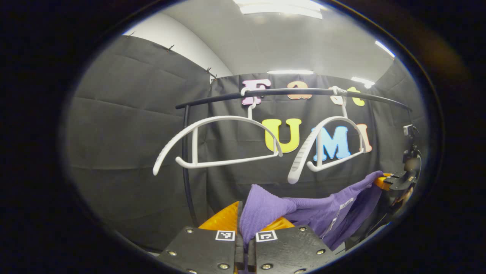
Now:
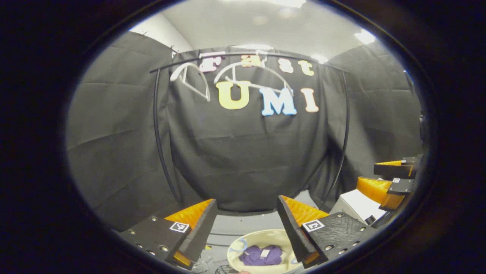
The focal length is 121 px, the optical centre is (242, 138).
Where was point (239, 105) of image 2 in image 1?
[287, 148]
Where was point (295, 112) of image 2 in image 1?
[349, 155]
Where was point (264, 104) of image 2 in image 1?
[317, 148]
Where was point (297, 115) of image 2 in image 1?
[350, 158]
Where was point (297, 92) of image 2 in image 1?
[350, 130]
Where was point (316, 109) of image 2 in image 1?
[369, 148]
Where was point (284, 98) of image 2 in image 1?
[338, 139]
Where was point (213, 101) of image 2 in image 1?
[259, 142]
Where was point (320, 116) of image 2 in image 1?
[372, 156]
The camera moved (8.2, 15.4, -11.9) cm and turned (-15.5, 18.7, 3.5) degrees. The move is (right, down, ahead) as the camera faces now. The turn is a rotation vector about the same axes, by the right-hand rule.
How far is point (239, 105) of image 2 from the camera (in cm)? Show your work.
Match in image 1: (287, 148)
Lens distortion: too large to triangulate
Depth by eye: about 103.2 cm
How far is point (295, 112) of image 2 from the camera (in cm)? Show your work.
Match in image 1: (349, 155)
Lens distortion: too large to triangulate
Depth by eye: about 103.2 cm
